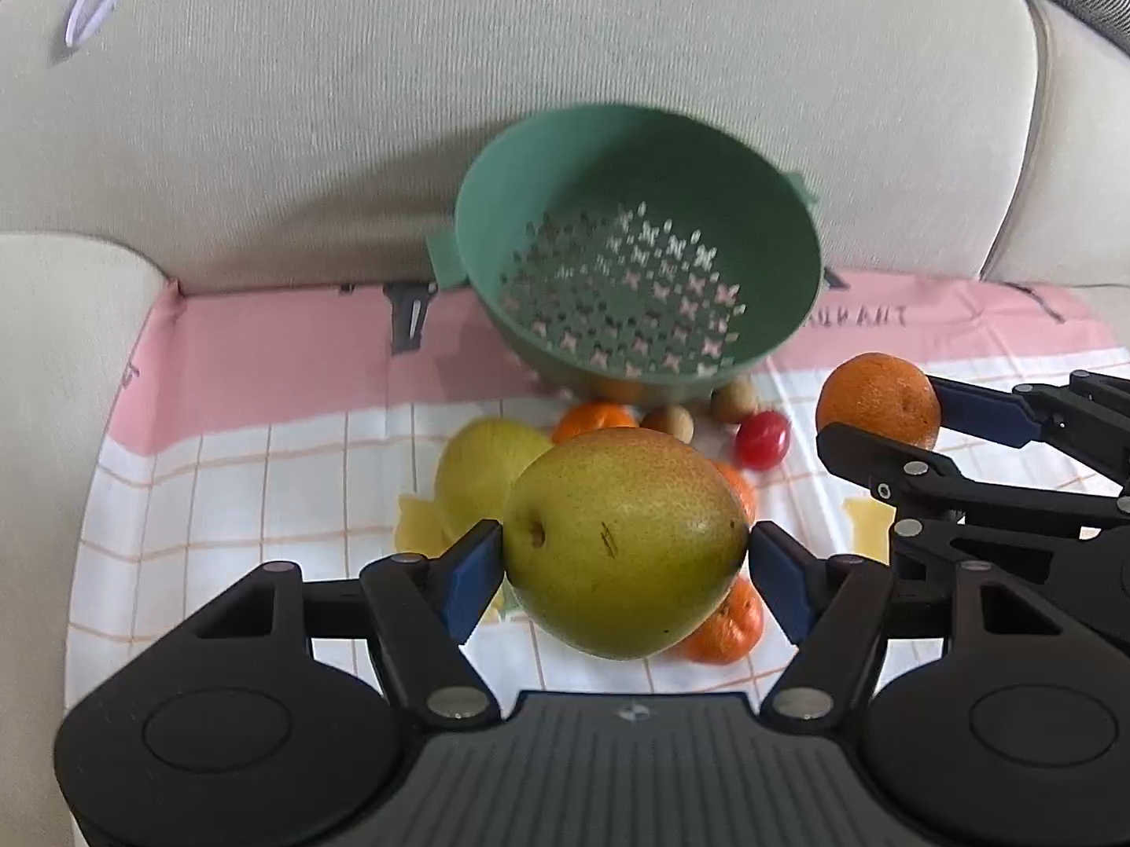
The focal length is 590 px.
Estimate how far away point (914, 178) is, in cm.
43.4
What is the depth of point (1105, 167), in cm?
47.4
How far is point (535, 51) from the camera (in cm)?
31.4
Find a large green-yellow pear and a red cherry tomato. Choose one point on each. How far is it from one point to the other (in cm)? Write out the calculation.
Large green-yellow pear: pixel (624, 543), depth: about 11.8 cm
Red cherry tomato: pixel (763, 439), depth: about 30.0 cm
Offset in the image plane: about 6.9 cm
Depth offset = 30.0 - 11.8 = 18.2 cm
Distance = sqrt(offset in the image plane^2 + depth offset^2) = sqrt(6.9^2 + 18.2^2) = 19.5 cm
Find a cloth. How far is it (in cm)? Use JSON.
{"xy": [260, 482], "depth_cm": 26.2}
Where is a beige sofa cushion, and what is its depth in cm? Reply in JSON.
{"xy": [471, 64], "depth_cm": 30.8}
